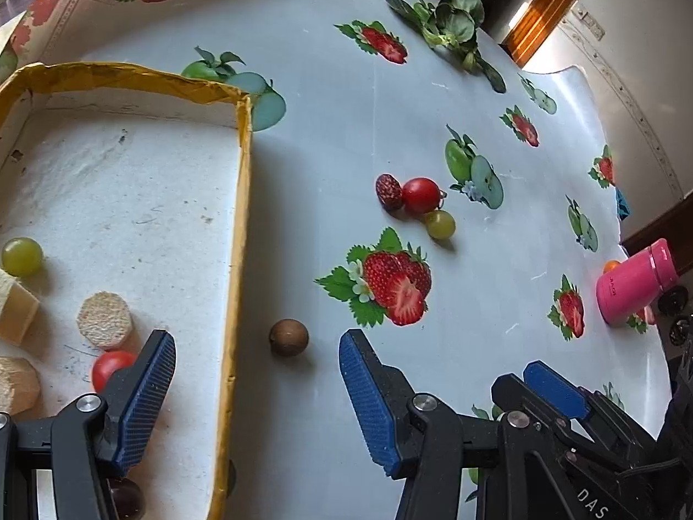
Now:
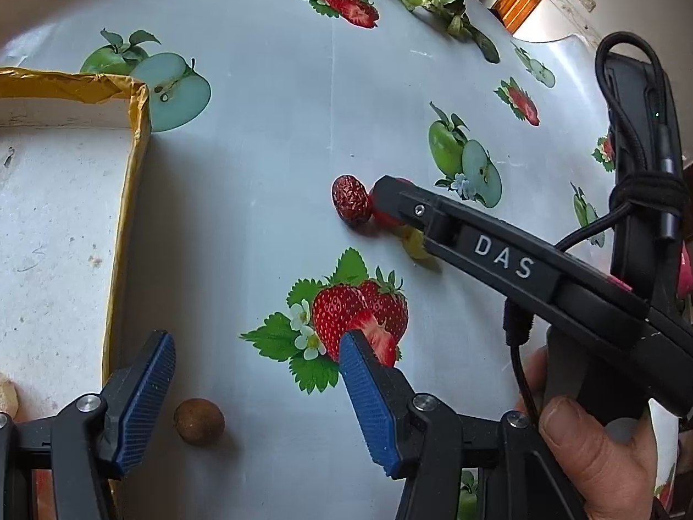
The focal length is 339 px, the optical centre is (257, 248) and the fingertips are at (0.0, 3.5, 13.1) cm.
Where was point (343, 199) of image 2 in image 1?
[385, 190]
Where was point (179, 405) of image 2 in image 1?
[275, 324]
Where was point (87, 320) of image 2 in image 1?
[200, 261]
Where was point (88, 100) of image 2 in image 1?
[197, 100]
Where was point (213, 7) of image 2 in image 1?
[283, 40]
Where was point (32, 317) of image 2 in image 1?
[150, 258]
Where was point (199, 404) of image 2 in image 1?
[292, 320]
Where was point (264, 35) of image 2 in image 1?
[323, 66]
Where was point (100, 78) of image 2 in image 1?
[212, 85]
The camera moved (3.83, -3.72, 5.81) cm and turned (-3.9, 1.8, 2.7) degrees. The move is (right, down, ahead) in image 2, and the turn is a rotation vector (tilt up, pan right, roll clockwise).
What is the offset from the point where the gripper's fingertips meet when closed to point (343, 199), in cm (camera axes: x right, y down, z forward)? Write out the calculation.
Match in image 1: (385, 190)
Lens distortion: too large to triangulate
Estimated depth ~ 18.1 cm
Right of the camera ~ 4.8 cm
Down from the camera ~ -2.7 cm
Offset = (right, down, depth) - fingertips = (4.8, -2.7, 18.1) - (0.0, 3.5, 13.1) = (4.8, -6.2, 5.0) cm
Would closing now pinch that exact spot? no
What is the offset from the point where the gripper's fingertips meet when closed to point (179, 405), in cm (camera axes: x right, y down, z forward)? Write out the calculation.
Match in image 1: (275, 324)
Lens distortion: too large to triangulate
Estimated depth ~ 12.8 cm
Right of the camera ~ -3.2 cm
Down from the camera ~ 6.5 cm
Offset = (right, down, depth) - fingertips = (-3.2, 6.5, 12.8) - (0.0, 3.5, 13.1) = (-3.2, 3.0, -0.3) cm
Would closing now pinch that exact spot? no
